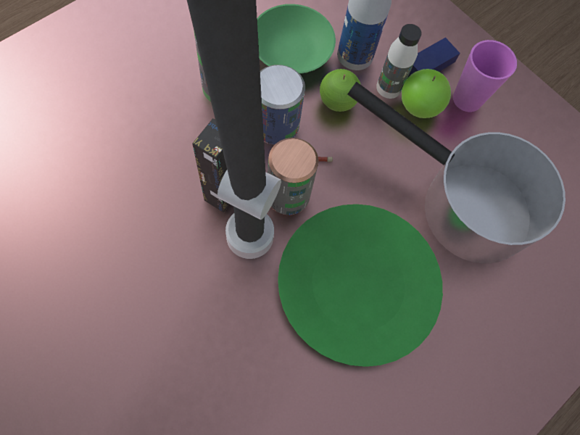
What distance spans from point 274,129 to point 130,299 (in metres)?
0.32

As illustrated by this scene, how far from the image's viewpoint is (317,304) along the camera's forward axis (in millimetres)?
756

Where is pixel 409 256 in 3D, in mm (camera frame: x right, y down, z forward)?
(174, 56, 783)

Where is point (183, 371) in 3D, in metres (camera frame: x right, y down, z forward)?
(-0.141, 0.204, 0.715)

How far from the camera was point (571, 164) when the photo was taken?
870mm

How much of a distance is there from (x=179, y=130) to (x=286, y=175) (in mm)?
241

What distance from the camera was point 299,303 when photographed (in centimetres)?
74.6

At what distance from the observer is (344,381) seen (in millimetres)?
724

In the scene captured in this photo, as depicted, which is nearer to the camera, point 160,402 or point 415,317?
point 160,402

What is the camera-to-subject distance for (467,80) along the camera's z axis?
32.71 inches

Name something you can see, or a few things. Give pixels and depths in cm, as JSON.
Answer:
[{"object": "plate", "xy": [360, 285], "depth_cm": 77.0}, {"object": "can", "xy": [293, 174], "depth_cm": 69.5}, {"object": "pot", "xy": [483, 188], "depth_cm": 83.9}, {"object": "bowl", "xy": [295, 38], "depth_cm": 92.1}]

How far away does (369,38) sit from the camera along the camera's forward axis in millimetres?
835

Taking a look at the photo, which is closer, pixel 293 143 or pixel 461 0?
pixel 293 143

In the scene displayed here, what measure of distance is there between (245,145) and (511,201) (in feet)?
1.74

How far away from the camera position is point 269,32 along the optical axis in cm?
91.4

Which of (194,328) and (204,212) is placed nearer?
(194,328)

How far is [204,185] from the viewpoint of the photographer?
0.75 meters

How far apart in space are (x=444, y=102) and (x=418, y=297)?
306 mm
